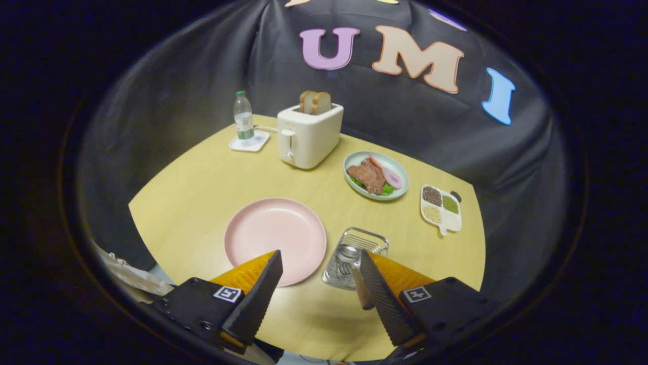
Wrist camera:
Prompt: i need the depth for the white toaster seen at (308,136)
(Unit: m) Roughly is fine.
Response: about 0.38 m

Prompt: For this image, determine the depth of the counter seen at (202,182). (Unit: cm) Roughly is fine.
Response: about 40 cm

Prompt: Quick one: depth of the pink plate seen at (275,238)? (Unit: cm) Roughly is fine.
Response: about 32 cm

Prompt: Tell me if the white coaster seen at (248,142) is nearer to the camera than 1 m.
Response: yes

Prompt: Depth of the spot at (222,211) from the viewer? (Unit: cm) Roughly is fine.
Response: about 35 cm

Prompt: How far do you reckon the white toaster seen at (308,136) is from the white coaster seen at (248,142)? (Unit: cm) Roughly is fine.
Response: about 28 cm

